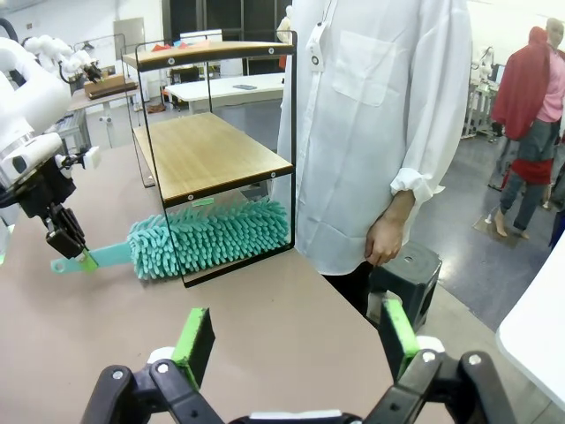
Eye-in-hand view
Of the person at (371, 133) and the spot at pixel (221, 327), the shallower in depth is the spot at pixel (221, 327).
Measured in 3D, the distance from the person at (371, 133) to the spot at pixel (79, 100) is 8.1 feet.
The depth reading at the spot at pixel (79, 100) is 6.7 feet.
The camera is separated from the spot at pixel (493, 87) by 11.1 feet.
